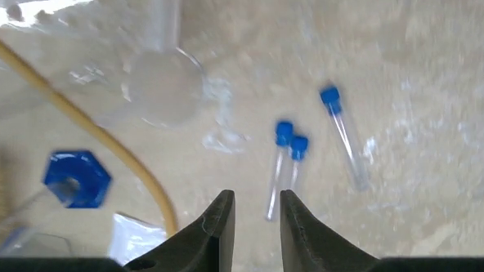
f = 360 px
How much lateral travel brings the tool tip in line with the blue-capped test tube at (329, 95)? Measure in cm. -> right 5.1
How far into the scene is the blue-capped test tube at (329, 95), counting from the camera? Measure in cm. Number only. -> 25.3
